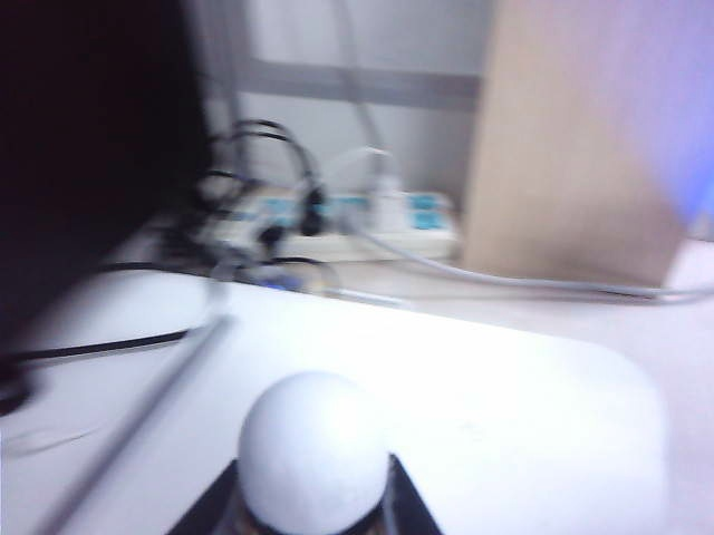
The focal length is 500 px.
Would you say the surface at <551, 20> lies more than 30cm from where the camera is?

Yes.

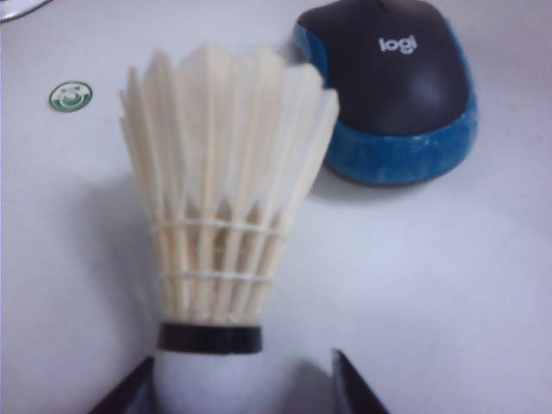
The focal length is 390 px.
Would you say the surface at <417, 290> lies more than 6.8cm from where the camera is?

Yes.

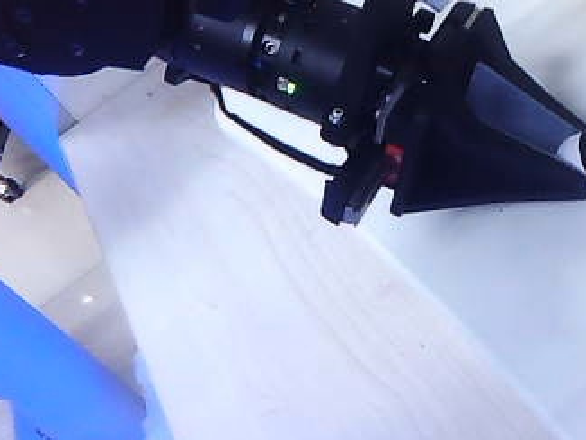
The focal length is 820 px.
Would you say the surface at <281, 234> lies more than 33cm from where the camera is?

Yes.

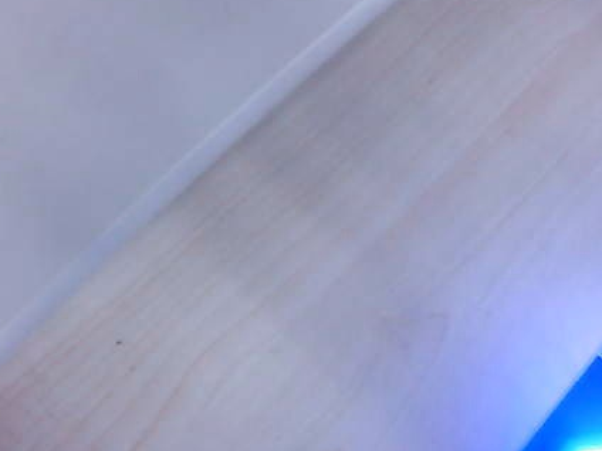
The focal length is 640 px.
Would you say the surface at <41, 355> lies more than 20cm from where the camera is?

Yes.

